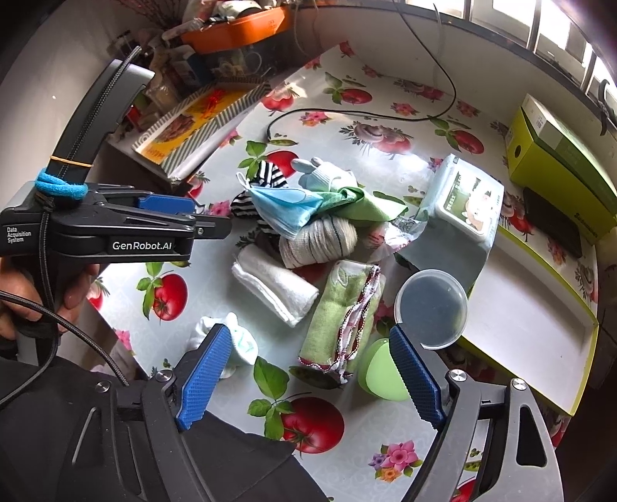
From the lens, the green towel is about 21 cm away.
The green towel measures 6 cm across.
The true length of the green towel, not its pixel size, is 11 cm.
